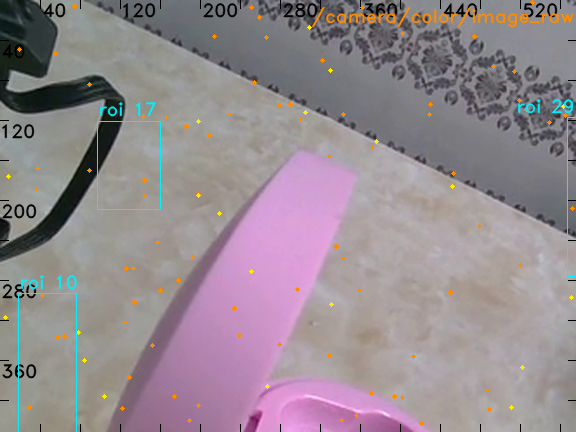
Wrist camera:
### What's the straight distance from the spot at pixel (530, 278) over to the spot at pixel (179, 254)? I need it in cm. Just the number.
29.4

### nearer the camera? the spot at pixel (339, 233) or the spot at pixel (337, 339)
spot at pixel (337, 339)

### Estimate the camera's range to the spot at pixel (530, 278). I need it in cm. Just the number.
55.7

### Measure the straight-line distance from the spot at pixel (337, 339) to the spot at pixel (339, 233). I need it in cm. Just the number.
11.7

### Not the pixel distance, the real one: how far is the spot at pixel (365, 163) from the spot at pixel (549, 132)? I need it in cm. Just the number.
20.2

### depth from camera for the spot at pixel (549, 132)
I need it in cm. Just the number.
68.3

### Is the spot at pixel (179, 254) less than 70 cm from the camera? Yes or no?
Yes.

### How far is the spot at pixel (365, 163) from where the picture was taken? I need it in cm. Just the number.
62.9

